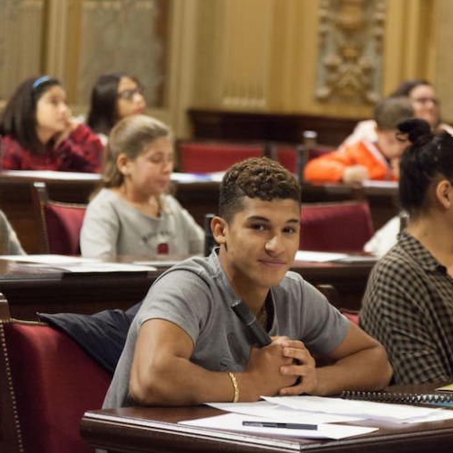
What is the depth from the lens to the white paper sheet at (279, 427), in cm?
333.7
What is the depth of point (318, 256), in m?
6.653
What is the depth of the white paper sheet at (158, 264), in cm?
607.5
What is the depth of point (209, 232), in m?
6.154
